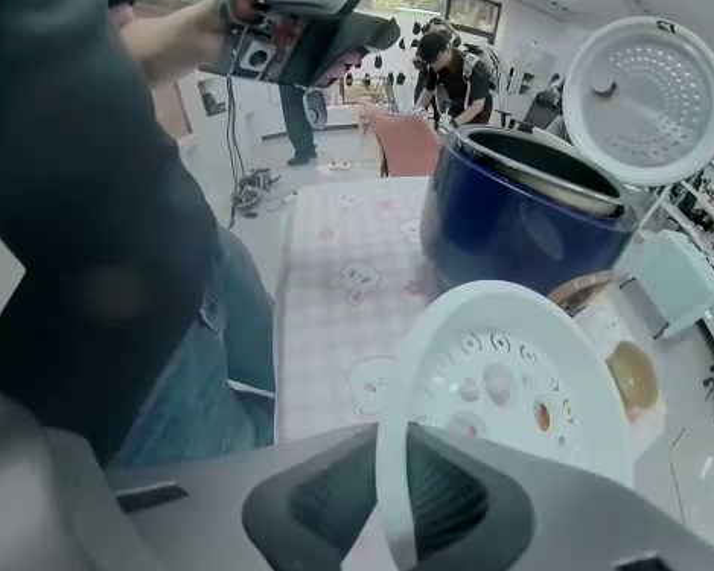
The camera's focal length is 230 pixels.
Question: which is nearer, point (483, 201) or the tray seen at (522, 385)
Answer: the tray seen at (522, 385)

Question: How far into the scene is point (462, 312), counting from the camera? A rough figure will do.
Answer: 0.13 m

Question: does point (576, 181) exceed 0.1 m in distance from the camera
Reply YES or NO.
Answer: YES

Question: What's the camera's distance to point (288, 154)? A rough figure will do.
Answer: 3.01 m

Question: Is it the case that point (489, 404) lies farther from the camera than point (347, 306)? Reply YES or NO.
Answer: NO

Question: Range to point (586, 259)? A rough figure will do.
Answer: 0.16 m

